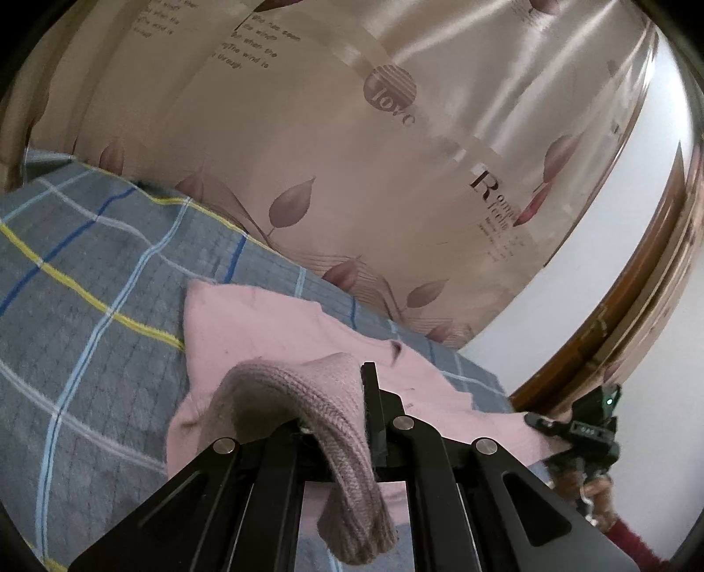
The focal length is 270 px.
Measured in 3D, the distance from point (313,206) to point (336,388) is 355mm.
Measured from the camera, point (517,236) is 475mm away.
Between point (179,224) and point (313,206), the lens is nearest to point (179,224).
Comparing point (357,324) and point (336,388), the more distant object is point (357,324).
